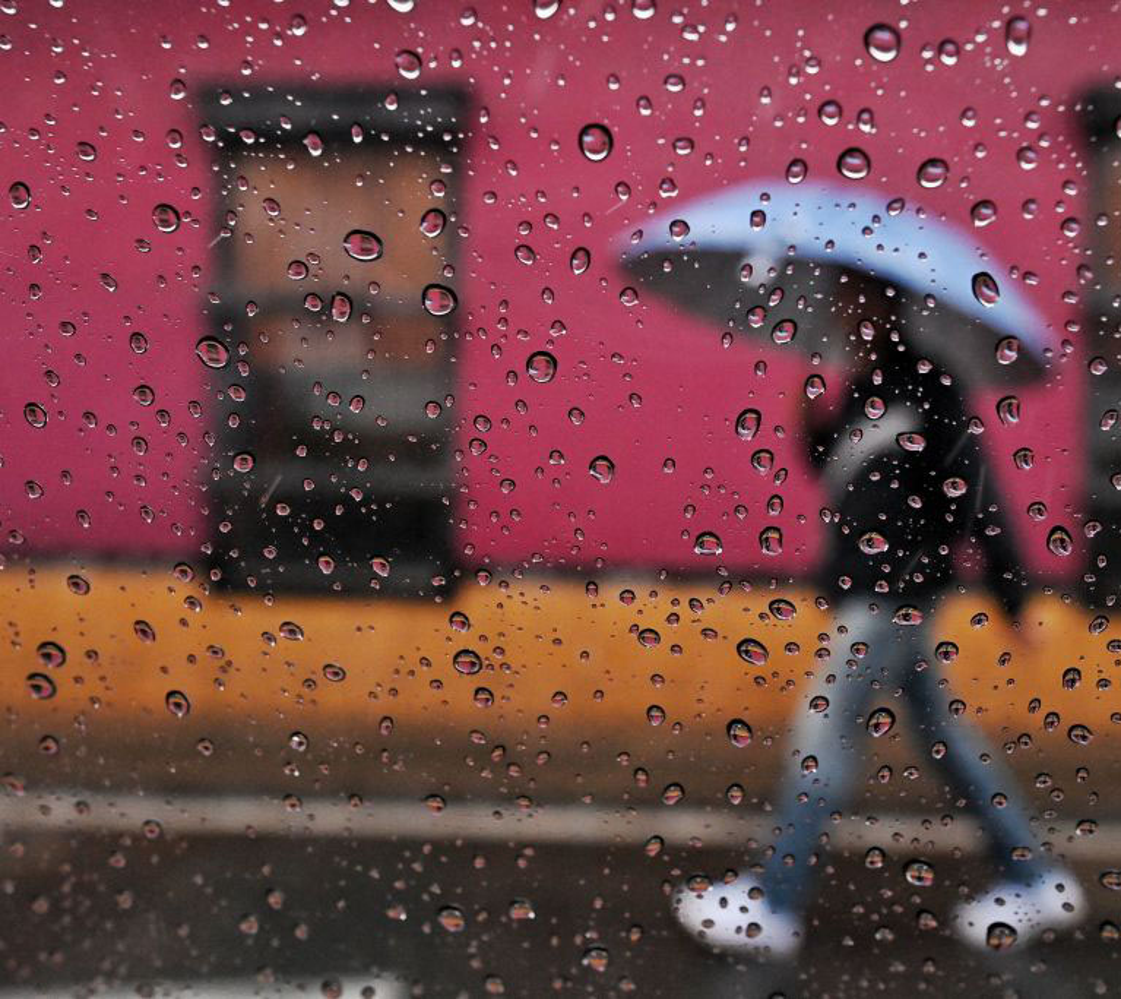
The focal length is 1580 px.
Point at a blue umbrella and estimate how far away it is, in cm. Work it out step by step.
Pixel: (852, 244)
Edges: (651, 224), (1045, 321)
Size in pixels = √((1045 − 651)² + (321 − 224)²) = 406 px
Actual size ≈ 96.6 cm
Distance from the camera = focal length × actual size / size in pixels = 1580 × 96.6 / 406 = 375.9 cm
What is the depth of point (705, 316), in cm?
381.5
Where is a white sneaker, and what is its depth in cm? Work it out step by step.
Pixel: (737, 919)
Edges: (674, 900), (801, 941)
Size in pixels = √((801 − 674)² + (941 − 900)²) = 133 px
Actual size ≈ 32.7 cm
Distance from the camera = focal length × actual size / size in pixels = 1580 × 32.7 / 133 = 388.5 cm
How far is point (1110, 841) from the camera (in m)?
3.825
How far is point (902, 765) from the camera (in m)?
3.858
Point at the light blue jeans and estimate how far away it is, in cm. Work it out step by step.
Pixel: (854, 743)
Edges: (787, 910), (936, 638)
Size in pixels = √((936 − 787)² + (910 − 638)²) = 310 px
Actual size ≈ 75.1 cm
Distance from the camera = focal length × actual size / size in pixels = 1580 × 75.1 / 310 = 382.8 cm
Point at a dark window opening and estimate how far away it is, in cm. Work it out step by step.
Pixel: (335, 338)
Edges: (331, 588), (335, 97)
Size in pixels = √((335 − 331)² + (588 − 97)²) = 491 px
Actual size ≈ 119.6 cm
Distance from the camera = focal length × actual size / size in pixels = 1580 × 119.6 / 491 = 384.9 cm
